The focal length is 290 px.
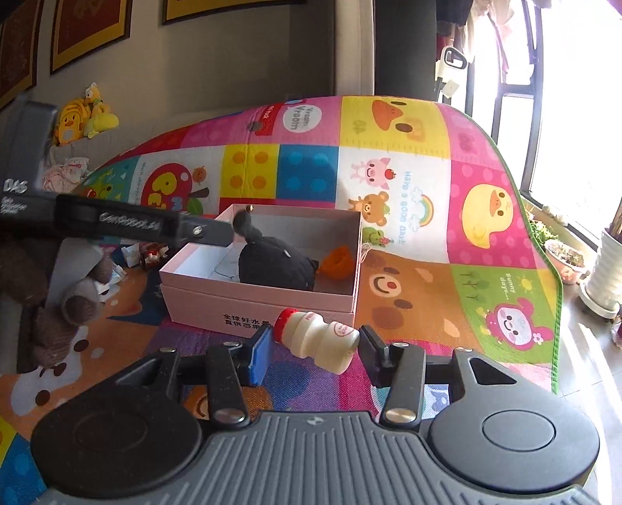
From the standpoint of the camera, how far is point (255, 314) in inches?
10.43

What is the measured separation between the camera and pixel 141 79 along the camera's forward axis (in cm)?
104.3

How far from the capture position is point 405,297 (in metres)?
0.35

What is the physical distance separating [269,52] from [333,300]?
1276 millimetres

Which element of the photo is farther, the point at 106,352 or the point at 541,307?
the point at 541,307

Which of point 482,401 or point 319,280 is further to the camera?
point 319,280

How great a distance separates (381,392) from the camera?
0.23m

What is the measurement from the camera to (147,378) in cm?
7.5

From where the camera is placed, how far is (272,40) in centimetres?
100.7

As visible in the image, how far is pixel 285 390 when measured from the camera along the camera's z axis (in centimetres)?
23.6

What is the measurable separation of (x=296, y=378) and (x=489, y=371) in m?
0.20

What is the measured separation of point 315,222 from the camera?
42.0cm

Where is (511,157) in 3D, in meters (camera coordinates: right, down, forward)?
(1.927, -1.037, 2.245)

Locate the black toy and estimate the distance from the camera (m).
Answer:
[272, 264], 0.302 m

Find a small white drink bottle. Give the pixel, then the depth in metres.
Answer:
(315, 338), 0.129 metres

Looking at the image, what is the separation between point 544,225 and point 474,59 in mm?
2168

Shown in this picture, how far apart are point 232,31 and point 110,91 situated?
0.73 metres

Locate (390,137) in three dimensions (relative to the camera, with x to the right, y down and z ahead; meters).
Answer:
(0.131, -0.219, 0.463)

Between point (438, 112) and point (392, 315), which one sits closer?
point (392, 315)
